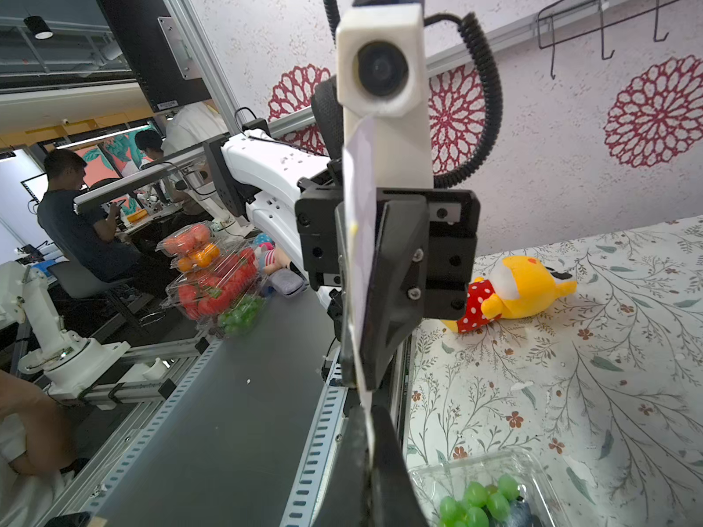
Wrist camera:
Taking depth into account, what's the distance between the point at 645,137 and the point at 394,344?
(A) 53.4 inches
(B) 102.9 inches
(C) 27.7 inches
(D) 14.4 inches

(C)

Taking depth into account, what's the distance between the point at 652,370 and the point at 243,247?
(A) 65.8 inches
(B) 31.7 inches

(B)

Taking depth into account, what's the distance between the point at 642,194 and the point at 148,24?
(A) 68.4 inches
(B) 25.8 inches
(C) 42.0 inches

(C)

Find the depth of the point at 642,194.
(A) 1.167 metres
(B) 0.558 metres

(B)

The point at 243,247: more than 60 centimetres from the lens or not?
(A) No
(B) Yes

(B)

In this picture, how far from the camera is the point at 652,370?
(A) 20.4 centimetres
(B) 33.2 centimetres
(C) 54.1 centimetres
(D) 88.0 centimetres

(B)

